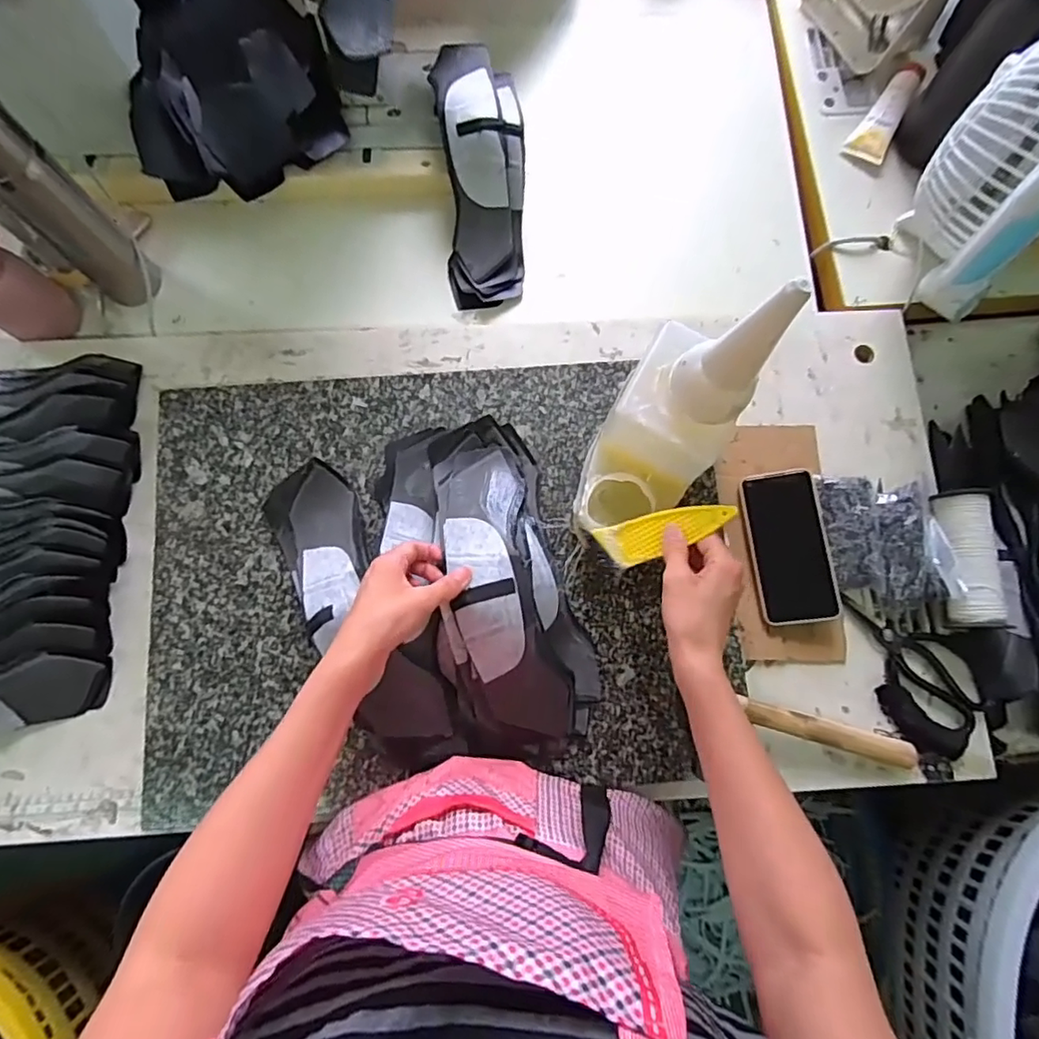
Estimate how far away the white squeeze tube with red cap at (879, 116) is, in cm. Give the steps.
Opposite edges: (911, 62), (862, 162)
True span across the line of sight ≈ 14.2 cm
Span in pixels = √((911 - 862)² + (162 - 62)²) = 111 px
Focal length ≈ 580 px
Distance = focal length × true span / span in pixels = 580 × 14.2 / 111 = 74.2 cm
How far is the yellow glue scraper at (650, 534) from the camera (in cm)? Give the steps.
Opposite edges: (605, 551), (738, 512)
True span across the line of sight ≈ 12.5 cm
Span in pixels = √((738 - 605)² + (551 - 512)²) = 139 px
Distance = focal length × true span / span in pixels = 580 × 12.5 / 139 = 52.2 cm
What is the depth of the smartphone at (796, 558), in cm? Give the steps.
Opposite edges: (772, 473), (804, 624)
True span across the line of sight ≈ 16.5 cm
Span in pixels = √((804 - 772)² + (624 - 473)²) = 154 px
Distance = focal length × true span / span in pixels = 580 × 16.5 / 154 = 62.1 cm
